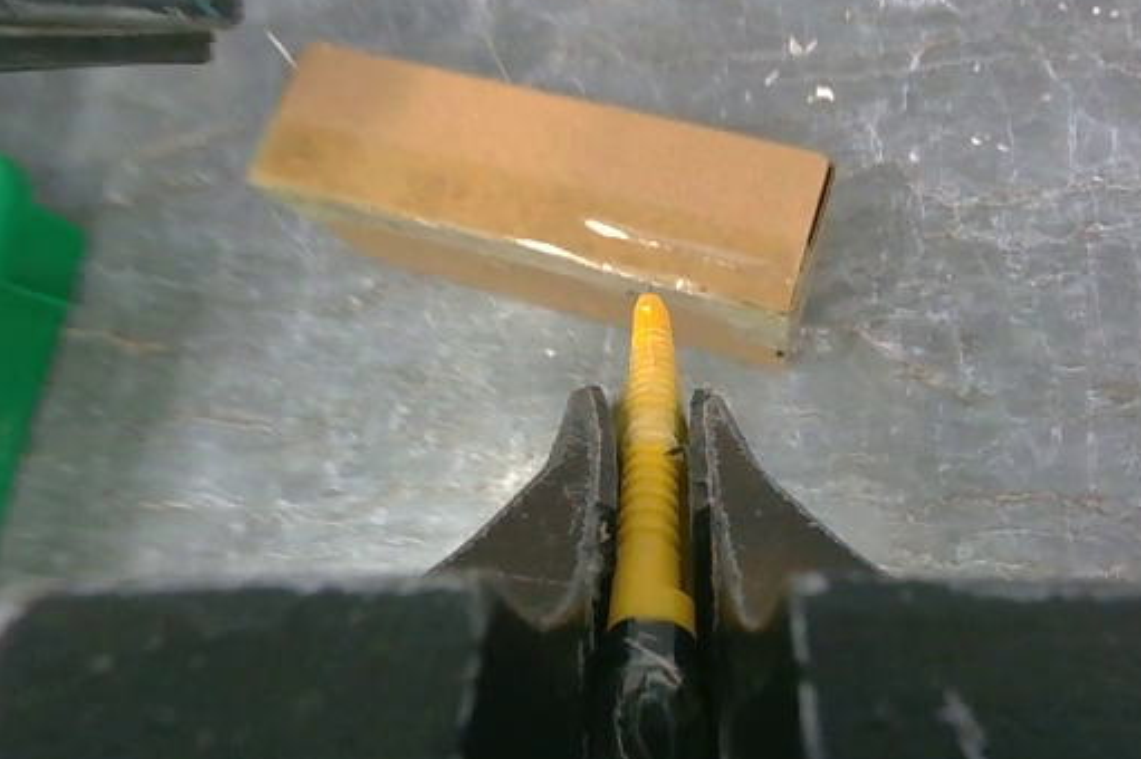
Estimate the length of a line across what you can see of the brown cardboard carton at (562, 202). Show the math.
True span ≈ 17.8 cm
Edges: (268, 129), (807, 263)
Span in pixels = sqrt((807 - 268)^2 + (263 - 129)^2) = 555 px
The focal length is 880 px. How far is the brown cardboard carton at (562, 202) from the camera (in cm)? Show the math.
Depth = focal length * true span / span in pixels = 880 * 17.8 / 555 = 28.2 cm
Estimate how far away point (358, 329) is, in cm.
36.2
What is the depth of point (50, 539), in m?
0.356
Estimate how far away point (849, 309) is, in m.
0.341
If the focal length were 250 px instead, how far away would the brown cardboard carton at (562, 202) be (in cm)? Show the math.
Depth = focal length * true span / span in pixels = 250 * 17.8 / 555 = 8.0 cm
